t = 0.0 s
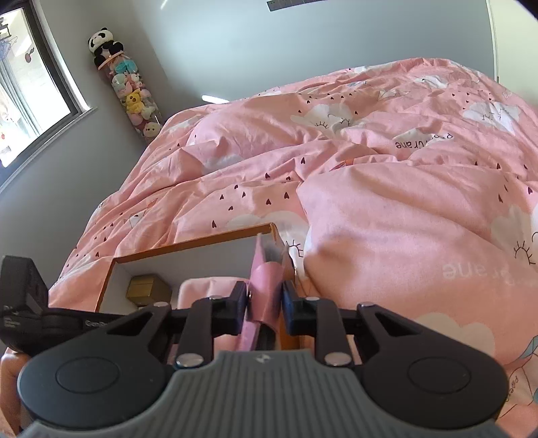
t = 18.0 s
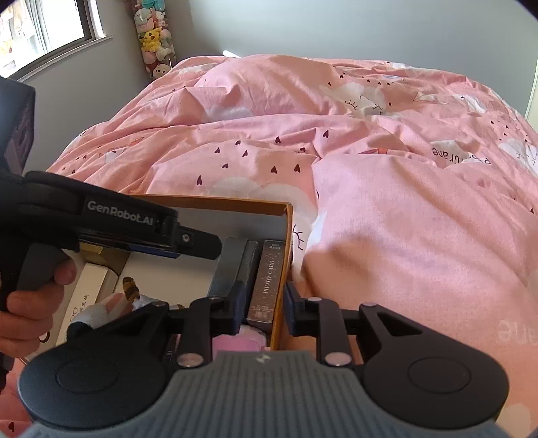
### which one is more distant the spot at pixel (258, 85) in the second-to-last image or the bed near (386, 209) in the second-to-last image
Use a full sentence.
Ranking the spot at pixel (258, 85) in the second-to-last image and the bed near (386, 209) in the second-to-last image by depth, the farther comes out as the spot at pixel (258, 85) in the second-to-last image.

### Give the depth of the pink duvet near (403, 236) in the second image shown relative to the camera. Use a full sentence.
The camera is separated from the pink duvet near (403, 236) in the second image shown by 8.0 inches.

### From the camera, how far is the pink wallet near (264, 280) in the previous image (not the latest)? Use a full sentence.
The z-distance from the camera to the pink wallet near (264, 280) in the previous image (not the latest) is 5.2 inches.

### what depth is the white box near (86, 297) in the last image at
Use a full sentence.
Measured from the camera, the white box near (86, 297) in the last image is 10.4 inches away.

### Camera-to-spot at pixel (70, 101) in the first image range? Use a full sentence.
Looking through the camera, the spot at pixel (70, 101) in the first image is about 52.9 inches away.

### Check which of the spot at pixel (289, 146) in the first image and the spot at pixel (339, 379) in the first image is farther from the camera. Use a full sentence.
Ranking the spot at pixel (289, 146) in the first image and the spot at pixel (339, 379) in the first image by depth, the farther comes out as the spot at pixel (289, 146) in the first image.

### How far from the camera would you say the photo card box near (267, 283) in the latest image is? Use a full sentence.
The photo places the photo card box near (267, 283) in the latest image at a depth of 9.3 inches.

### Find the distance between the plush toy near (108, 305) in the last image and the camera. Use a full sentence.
The camera sees the plush toy near (108, 305) in the last image at a depth of 9.1 inches.

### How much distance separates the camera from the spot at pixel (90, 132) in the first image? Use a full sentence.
The distance between the lens and the spot at pixel (90, 132) in the first image is 57.7 inches.

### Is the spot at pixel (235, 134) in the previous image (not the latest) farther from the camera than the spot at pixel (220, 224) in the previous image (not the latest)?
yep

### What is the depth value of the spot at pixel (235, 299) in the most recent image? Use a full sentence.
From where the picture was taken, the spot at pixel (235, 299) in the most recent image is about 4.2 inches away.

